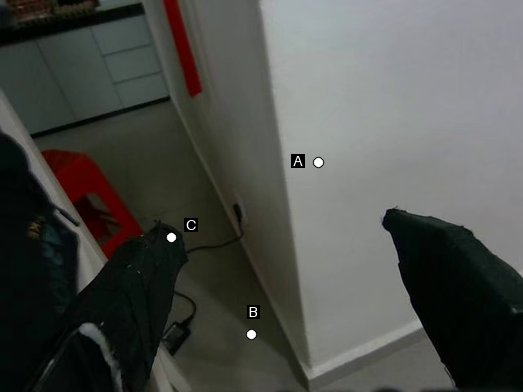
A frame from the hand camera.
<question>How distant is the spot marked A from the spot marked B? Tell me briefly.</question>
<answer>About 25.0 inches.</answer>
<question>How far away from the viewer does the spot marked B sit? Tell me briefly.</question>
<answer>It's 35.5 inches away.</answer>
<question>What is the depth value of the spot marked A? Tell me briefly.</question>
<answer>About 17.1 inches.</answer>
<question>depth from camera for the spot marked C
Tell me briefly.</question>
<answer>The camera is 3.8 inches from the spot marked C.</answer>
